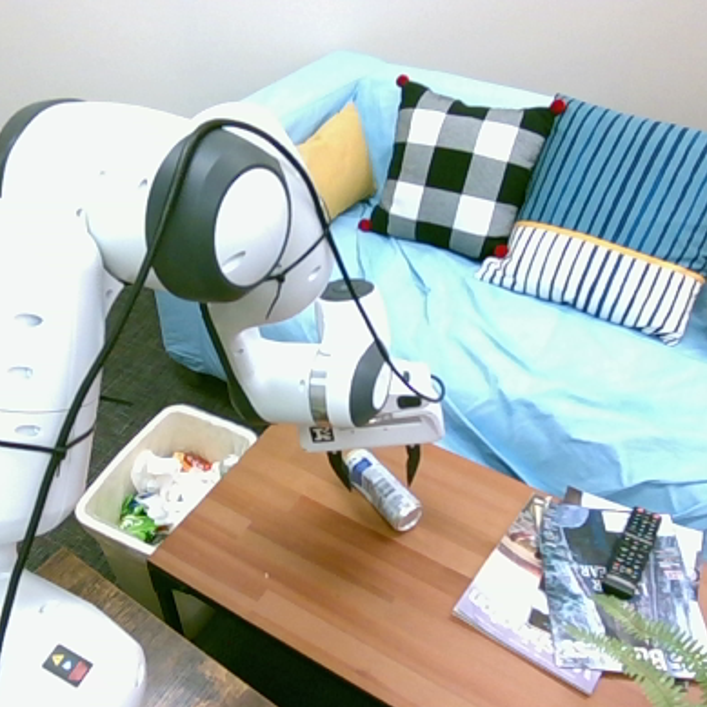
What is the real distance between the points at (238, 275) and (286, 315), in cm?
20.9
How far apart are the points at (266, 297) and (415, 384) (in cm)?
36.1
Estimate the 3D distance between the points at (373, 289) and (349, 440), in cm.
23.7
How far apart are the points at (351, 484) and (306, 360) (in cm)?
30.9
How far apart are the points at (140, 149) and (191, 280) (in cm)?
8.5
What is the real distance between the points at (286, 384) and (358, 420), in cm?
9.1
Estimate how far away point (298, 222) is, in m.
0.562
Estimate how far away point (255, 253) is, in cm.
43.8
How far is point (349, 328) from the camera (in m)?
0.817
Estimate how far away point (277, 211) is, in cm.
44.1
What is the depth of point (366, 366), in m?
0.798
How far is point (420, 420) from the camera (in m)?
0.964
